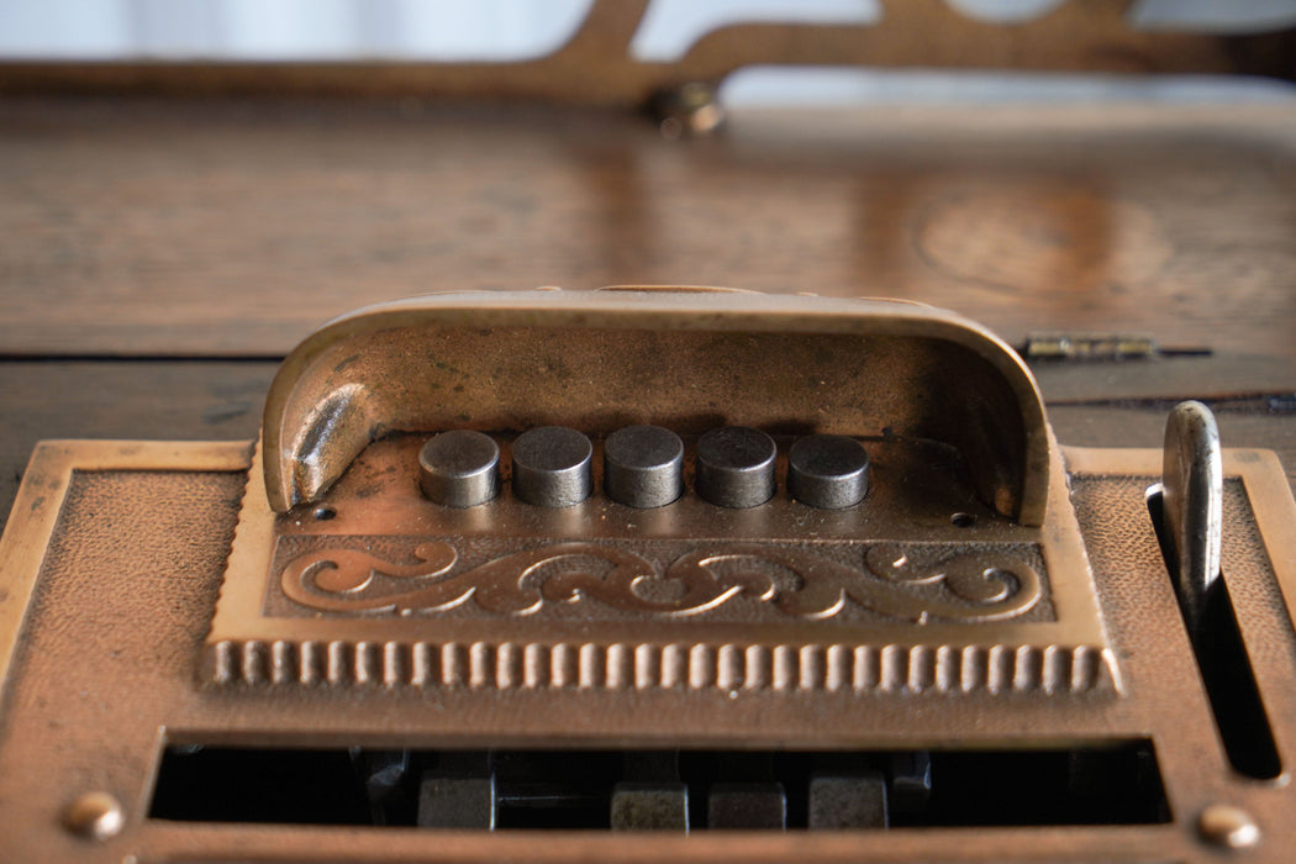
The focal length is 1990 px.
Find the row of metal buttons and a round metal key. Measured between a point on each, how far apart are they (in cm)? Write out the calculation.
Row of metal buttons: pixel (644, 469), depth ≈ 29.4 cm
Round metal key: pixel (552, 467), depth ≈ 29.6 cm
Gap in the image plane ≈ 1.4 cm
Depth gap = 29.6 - 29.4 = 0.2 cm
Straight-line distance = sqrt(gap in the image plane^2 + depth gap^2) = sqrt(1.4^2 + 0.2^2) = 1.4 cm
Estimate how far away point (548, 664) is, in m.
0.28
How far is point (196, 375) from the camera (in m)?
0.35
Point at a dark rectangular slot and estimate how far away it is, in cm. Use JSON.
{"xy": [694, 770], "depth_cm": 30.5}
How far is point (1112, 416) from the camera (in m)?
0.34
